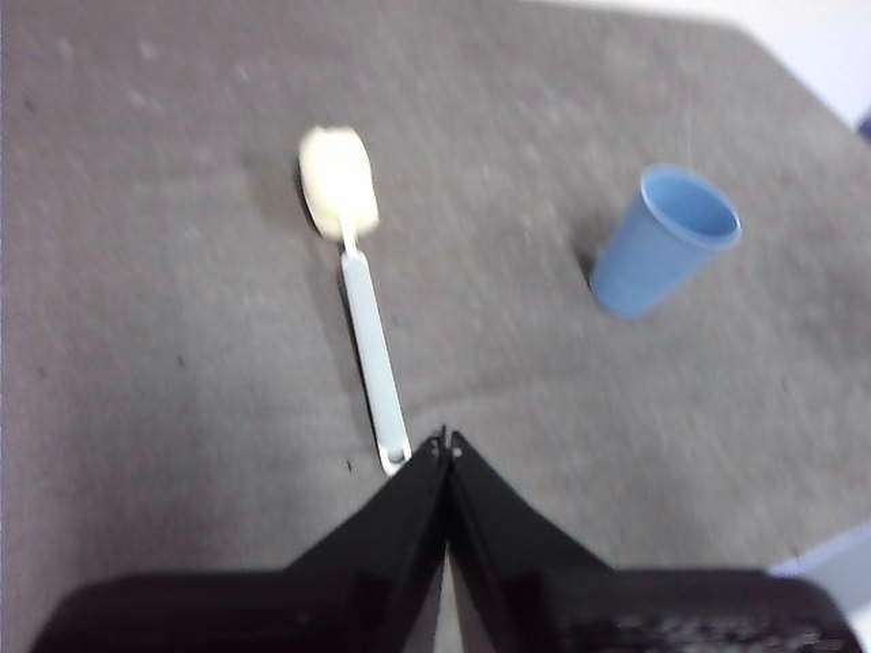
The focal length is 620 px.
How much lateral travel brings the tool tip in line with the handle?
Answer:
Maybe 3.1 centimetres left.
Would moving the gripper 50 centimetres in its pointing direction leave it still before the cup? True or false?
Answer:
false
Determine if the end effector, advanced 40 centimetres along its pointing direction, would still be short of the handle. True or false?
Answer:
false
